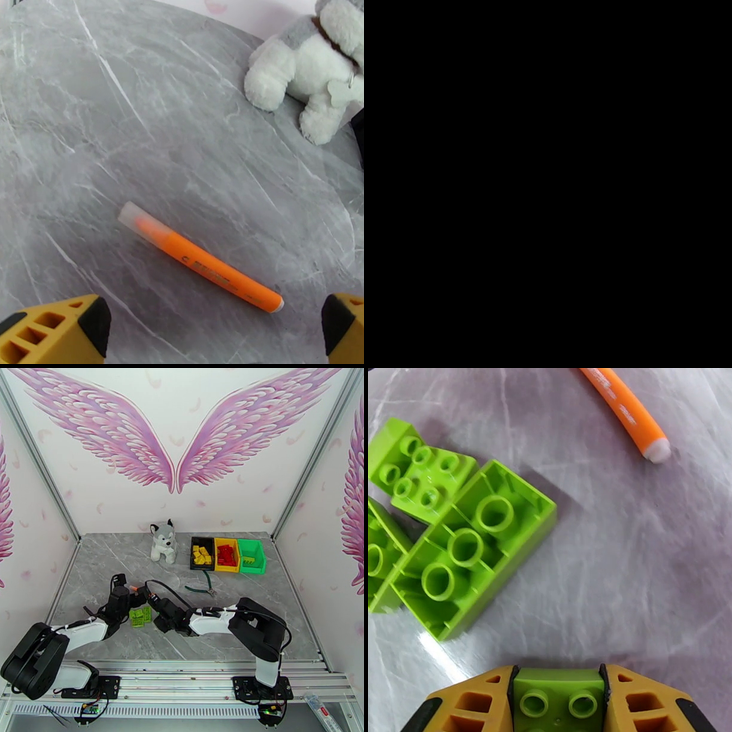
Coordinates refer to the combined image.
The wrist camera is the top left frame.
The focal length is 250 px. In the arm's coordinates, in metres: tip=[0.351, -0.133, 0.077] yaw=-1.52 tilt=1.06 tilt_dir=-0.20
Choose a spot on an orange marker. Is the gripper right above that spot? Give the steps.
Orange marker: at (201, 267)
Going straight down, the gripper lands at: (175, 313)
Offset right in the picture: about 0.014 m
Offset up in the picture: about 0.032 m
Picture right, in the arm's axes = (cos(yaw), sin(yaw)) = (cos(-1.52), sin(-1.52)) = (0.051, -0.999)
Picture up, in the arm's axes = (-sin(yaw), cos(yaw)) = (0.999, 0.051)
Move = offset right * picture right + offset up * picture up = 0.014 * (0.051, -0.999) + 0.032 * (0.999, 0.051) = (0.033, -0.012) m
New position = tip + move = (0.351, -0.133) + (0.033, -0.012) = (0.384, -0.145) m
Distance to move = sqrt(0.033^2 + (-0.012)^2) = 0.035 m
Lined up (within 0.02 m)? 0.035 >= 0.02, so no
